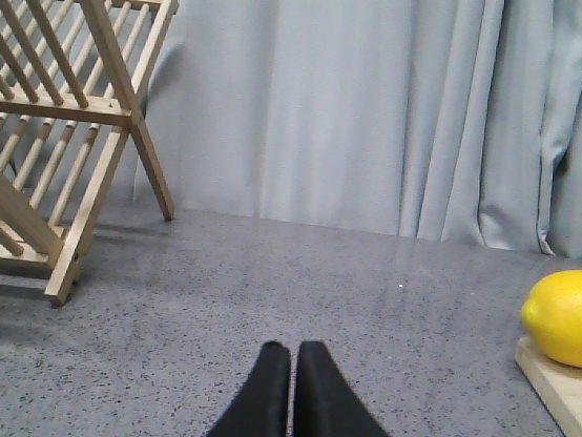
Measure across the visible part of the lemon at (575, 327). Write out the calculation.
True span ~ 6.3 cm
Opposite edges: (575, 270), (575, 366)
Apparent span = 366 - 270 = 96 px
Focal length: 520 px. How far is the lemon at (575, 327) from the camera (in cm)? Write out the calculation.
Distance = focal length * true span / apparent span = 520 * 6.3 / 96 = 34.1 cm
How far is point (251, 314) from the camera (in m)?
0.424
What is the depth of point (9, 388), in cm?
29.9
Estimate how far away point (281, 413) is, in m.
0.084
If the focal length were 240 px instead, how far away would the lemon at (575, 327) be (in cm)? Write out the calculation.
Distance = focal length * true span / apparent span = 240 * 6.3 / 96 = 15.8 cm
